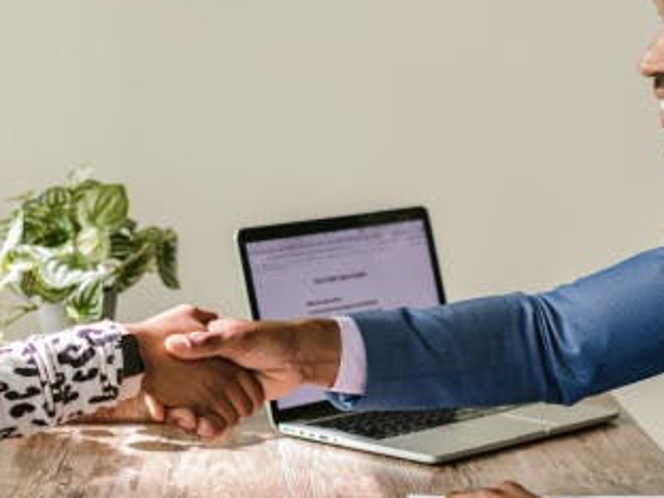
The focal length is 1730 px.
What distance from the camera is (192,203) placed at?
12.7 ft

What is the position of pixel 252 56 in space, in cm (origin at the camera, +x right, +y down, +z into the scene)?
(-18, -43, 383)

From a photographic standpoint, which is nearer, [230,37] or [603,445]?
[603,445]

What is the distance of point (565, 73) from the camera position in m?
3.85

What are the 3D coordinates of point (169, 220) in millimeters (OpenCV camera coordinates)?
(-366, -65, 3876)

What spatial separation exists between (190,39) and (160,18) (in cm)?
8

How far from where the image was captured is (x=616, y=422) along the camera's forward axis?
2168mm

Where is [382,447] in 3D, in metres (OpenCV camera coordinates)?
(0.06, 0.23, 2.01)

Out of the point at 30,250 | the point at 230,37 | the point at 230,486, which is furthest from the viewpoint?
the point at 230,37

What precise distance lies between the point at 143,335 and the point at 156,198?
1991 millimetres

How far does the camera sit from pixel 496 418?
2.17 metres

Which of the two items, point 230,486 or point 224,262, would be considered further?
point 224,262

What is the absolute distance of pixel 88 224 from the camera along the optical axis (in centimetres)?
231

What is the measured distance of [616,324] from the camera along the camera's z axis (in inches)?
81.0

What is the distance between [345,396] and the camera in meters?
2.01

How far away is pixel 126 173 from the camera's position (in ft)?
12.6

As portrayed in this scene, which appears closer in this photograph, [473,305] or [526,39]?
[473,305]

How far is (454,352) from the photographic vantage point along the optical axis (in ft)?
6.68

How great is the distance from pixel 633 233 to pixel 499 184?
319 millimetres

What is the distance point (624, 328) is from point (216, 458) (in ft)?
1.65

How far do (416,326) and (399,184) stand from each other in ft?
6.13

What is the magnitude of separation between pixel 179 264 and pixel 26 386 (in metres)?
2.21

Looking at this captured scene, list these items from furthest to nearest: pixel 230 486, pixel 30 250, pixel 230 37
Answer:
1. pixel 230 37
2. pixel 30 250
3. pixel 230 486
